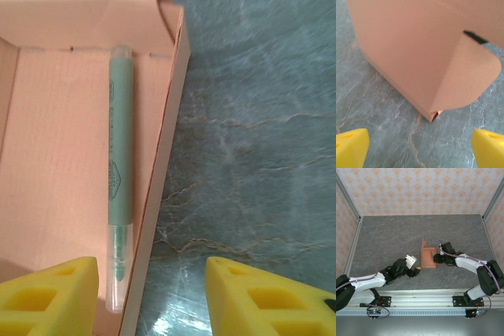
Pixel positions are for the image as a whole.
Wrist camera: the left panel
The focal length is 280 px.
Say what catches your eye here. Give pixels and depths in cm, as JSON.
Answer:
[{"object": "slim pale-green translucent pen", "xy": [118, 175], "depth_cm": 12.8}]

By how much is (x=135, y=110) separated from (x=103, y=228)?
6.1 cm

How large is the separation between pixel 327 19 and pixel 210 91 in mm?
52

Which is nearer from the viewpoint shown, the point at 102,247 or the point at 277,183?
the point at 277,183

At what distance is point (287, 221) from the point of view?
11.5 cm

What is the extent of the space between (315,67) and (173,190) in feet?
0.26

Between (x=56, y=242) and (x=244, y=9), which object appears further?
(x=56, y=242)

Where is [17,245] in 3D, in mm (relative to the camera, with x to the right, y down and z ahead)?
(-86, 44, 152)

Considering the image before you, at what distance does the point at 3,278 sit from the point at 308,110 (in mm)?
179

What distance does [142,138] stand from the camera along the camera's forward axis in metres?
0.13

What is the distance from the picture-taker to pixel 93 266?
8.5 cm

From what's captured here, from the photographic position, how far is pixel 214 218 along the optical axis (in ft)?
0.40

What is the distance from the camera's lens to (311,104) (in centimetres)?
11.4

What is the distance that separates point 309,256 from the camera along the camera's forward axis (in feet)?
0.37

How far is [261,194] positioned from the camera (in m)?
0.12

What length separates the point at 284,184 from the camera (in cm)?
11.6

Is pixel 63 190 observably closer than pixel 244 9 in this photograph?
No

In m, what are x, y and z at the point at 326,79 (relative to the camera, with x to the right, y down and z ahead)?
(0.063, -0.035, 0.113)
